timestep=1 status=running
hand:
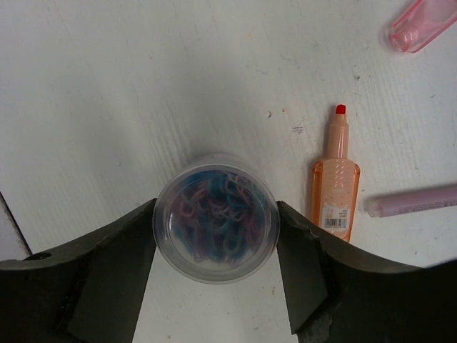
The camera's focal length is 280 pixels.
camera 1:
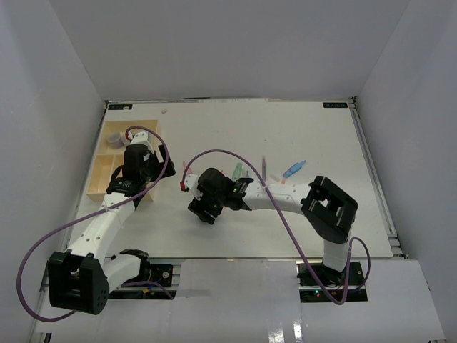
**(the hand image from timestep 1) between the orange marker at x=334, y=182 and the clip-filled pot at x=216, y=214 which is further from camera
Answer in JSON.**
{"estimate": "orange marker"}

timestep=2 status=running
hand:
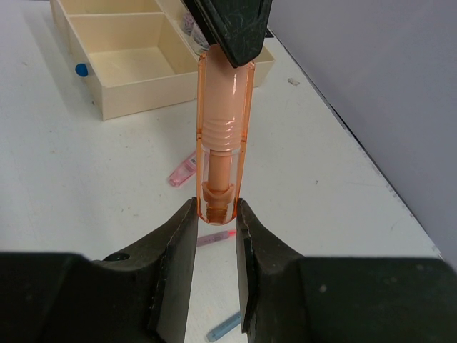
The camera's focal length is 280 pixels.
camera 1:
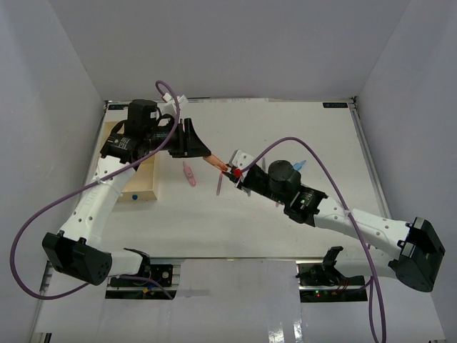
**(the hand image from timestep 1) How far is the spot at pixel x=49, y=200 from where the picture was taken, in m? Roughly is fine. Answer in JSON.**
{"estimate_m": 0.19}

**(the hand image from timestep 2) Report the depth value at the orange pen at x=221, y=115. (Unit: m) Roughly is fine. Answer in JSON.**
{"estimate_m": 0.13}

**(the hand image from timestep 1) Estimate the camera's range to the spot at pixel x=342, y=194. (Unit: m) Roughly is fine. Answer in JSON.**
{"estimate_m": 0.16}

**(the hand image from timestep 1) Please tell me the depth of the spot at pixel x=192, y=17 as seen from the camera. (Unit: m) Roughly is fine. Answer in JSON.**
{"estimate_m": 0.16}

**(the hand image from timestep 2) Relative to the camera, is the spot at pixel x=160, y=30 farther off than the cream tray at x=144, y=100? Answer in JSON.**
{"estimate": true}

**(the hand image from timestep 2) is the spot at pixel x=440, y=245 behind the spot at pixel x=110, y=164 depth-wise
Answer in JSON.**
{"estimate": true}

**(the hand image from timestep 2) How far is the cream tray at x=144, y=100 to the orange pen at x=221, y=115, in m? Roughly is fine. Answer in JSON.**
{"estimate_m": 0.35}

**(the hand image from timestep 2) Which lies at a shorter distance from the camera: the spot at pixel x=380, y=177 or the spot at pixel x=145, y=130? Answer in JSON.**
{"estimate": "spot at pixel x=145, y=130"}

